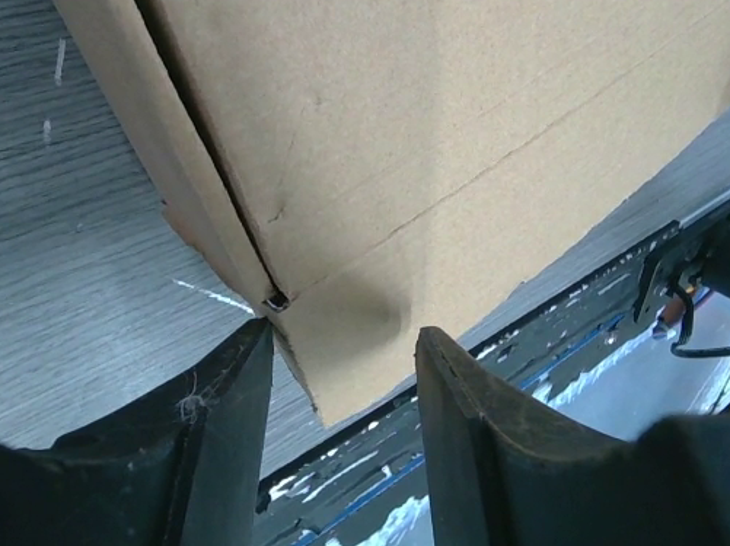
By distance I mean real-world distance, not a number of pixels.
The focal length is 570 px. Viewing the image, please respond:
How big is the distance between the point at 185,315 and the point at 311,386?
70 mm

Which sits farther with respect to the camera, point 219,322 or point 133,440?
point 219,322

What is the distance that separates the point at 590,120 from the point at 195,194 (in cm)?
12.0

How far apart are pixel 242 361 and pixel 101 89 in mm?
72

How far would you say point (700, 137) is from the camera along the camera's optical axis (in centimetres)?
39.0

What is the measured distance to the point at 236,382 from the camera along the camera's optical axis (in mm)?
101

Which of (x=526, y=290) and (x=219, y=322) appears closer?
(x=219, y=322)

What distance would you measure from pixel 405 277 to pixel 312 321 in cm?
2.8

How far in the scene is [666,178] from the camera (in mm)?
387

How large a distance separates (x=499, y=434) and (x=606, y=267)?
14.25 inches

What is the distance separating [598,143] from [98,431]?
15.9 cm

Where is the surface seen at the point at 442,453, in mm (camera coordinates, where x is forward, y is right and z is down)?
(107, 14, 34)

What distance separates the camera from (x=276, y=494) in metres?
0.280

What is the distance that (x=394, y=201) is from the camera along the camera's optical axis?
127 mm

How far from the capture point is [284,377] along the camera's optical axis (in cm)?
24.2

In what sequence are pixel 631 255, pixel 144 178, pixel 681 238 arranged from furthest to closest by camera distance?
pixel 681 238 → pixel 631 255 → pixel 144 178

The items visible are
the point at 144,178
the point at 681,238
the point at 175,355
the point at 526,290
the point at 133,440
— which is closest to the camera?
the point at 133,440

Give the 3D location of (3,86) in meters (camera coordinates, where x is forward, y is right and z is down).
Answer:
(0.128, -0.084, -0.043)

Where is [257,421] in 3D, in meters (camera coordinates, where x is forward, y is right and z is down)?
(0.124, -0.023, 0.032)

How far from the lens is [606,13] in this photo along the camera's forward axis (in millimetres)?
144

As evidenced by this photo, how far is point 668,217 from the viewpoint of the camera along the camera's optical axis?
0.426 m

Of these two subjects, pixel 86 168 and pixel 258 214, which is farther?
pixel 86 168

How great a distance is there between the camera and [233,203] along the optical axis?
103mm
